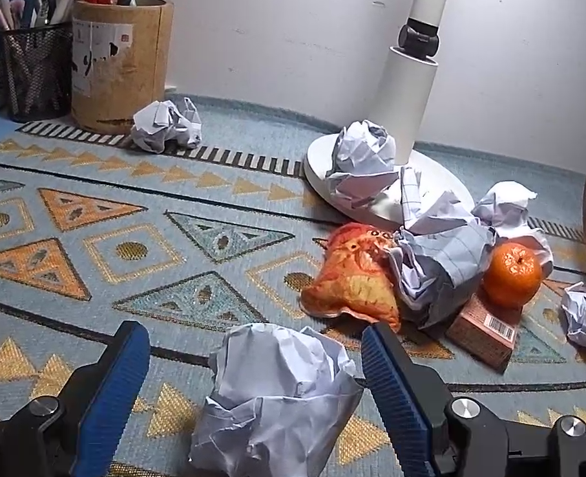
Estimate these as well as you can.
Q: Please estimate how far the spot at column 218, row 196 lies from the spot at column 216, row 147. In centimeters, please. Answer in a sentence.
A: The spot at column 216, row 147 lies at a distance from the spot at column 218, row 196 of about 8.2 centimetres.
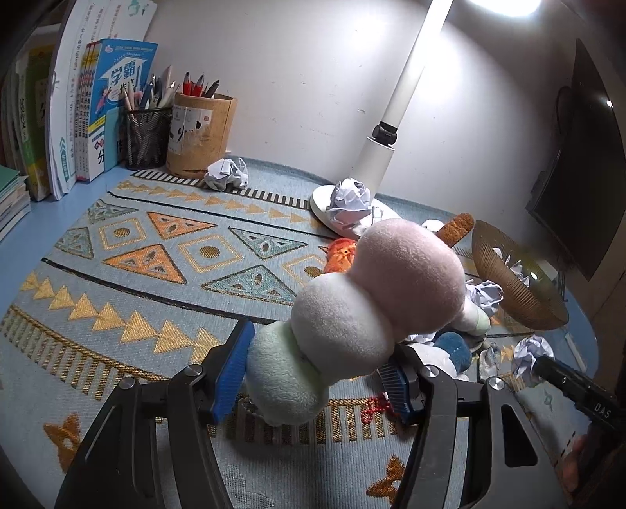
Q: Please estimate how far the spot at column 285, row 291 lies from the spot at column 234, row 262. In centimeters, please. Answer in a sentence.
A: The spot at column 234, row 262 lies at a distance from the spot at column 285, row 291 of about 5.3 centimetres.
